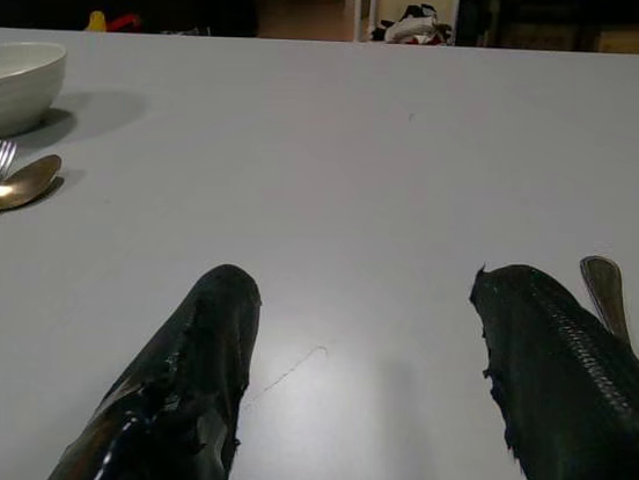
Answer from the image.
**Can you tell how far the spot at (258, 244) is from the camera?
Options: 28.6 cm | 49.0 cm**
28.6 cm

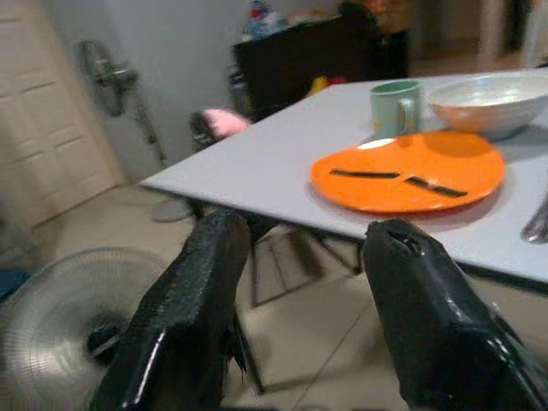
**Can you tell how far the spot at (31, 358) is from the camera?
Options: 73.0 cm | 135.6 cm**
73.0 cm

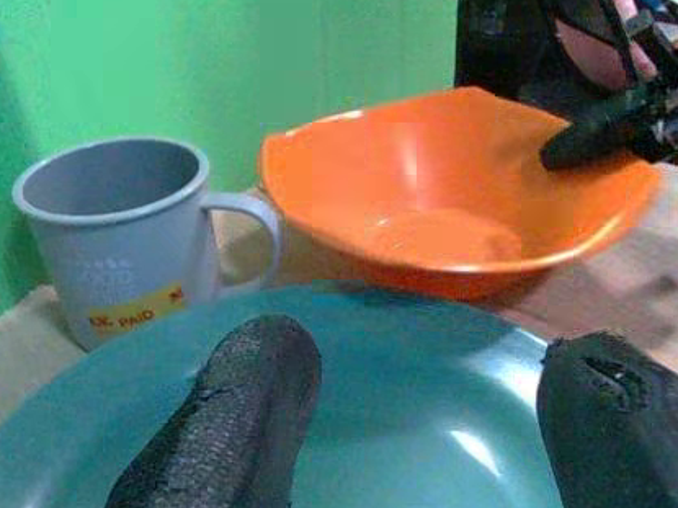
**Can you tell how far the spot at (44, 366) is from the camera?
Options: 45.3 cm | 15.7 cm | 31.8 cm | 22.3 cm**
31.8 cm

